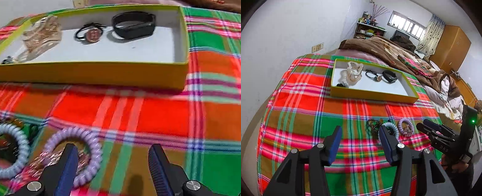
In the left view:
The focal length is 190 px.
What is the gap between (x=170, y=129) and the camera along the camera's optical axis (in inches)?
6.14

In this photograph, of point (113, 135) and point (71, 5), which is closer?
point (113, 135)

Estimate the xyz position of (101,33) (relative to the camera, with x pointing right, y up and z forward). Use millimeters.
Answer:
(-28, 99, 282)

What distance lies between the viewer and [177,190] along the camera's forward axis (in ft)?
0.249

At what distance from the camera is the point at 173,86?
0.603 feet

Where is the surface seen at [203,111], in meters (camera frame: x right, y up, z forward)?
(0.075, -0.012, 0.162)

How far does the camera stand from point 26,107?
198 millimetres

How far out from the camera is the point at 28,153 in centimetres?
14.9

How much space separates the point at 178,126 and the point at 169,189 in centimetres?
8.5

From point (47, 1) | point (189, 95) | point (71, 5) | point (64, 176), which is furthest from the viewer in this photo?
point (71, 5)

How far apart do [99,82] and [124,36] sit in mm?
92

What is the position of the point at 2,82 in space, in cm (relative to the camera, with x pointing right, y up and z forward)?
(-17.1, 2.3, 24.1)

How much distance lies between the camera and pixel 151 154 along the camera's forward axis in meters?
0.115

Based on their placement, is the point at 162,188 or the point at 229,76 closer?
the point at 162,188

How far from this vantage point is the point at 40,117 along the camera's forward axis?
0.185m

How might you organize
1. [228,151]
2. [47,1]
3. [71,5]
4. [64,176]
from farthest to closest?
[71,5] → [47,1] → [228,151] → [64,176]

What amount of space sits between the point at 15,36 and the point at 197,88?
30.3 cm

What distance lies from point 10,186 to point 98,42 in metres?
0.215

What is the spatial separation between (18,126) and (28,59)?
5.16 inches

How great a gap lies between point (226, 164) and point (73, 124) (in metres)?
0.137

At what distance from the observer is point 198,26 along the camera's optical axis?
0.271 metres

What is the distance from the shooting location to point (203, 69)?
20.1 centimetres

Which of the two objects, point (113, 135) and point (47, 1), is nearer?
point (113, 135)
